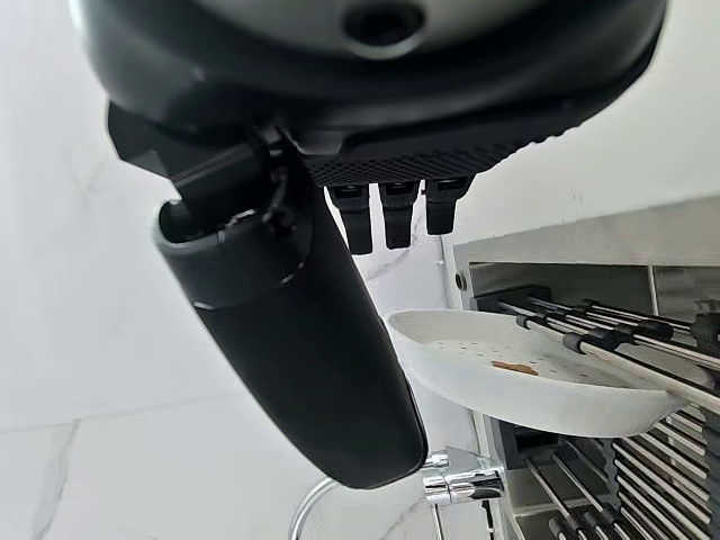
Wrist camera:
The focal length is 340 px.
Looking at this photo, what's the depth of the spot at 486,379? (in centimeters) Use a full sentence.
From the viewpoint of this photo, the spot at 486,379 is 15.9 centimeters away.
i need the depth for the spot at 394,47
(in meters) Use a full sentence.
In camera coordinates, the spot at 394,47 has a depth of 0.044 meters.
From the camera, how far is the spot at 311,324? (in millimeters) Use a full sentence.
The spot at 311,324 appears at a camera distance of 62 millimeters.
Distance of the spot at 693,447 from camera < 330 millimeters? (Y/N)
Y
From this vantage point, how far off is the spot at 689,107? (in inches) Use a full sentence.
In this image, the depth of the spot at 689,107 is roughly 4.4 inches.
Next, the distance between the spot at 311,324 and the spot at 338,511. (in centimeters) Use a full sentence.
As the crow flies, the spot at 311,324 to the spot at 338,511 is 57.9 centimeters.
